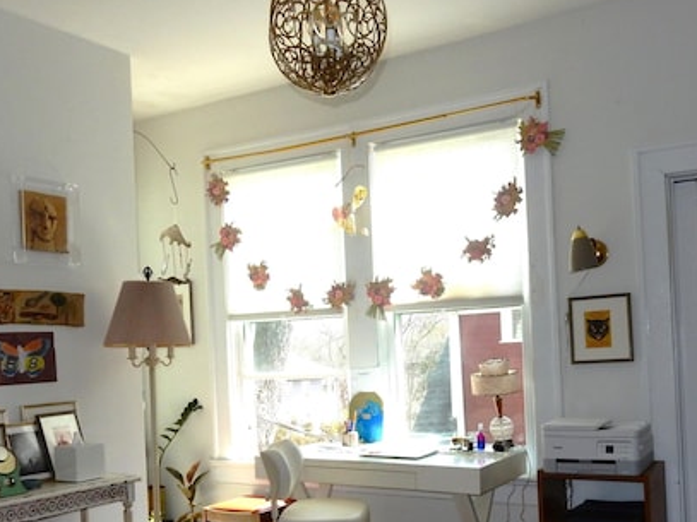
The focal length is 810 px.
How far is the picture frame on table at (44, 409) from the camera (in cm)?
377.3
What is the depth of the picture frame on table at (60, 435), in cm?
377.3
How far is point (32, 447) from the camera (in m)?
3.604
